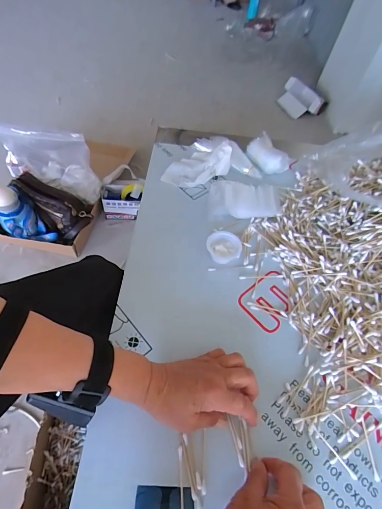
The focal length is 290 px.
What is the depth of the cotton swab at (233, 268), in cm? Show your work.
Edge pixels: (207, 269), (253, 266)
Physical size ≈ 7.3 cm
Apparent size = √((253 - 207)² + (269 - 266)²) = 46 px
Depth = focal length × physical size / apparent size = 290 × 7.3 / 46 = 46.0 cm
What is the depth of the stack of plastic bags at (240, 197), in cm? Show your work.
Edge pixels: (209, 197), (280, 204)
Physical size ≈ 13.0 cm
Apparent size = √((280 - 209)² + (204 - 197)²) = 71 px
Depth = focal length × physical size / apparent size = 290 × 13.0 / 71 = 53.1 cm
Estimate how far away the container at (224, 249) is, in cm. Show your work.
Edge pixels: (206, 247), (242, 247)
Physical size ≈ 5.8 cm
Apparent size = 242 - 206 = 36 px
Depth = focal length × physical size / apparent size = 290 × 5.8 / 36 = 46.7 cm
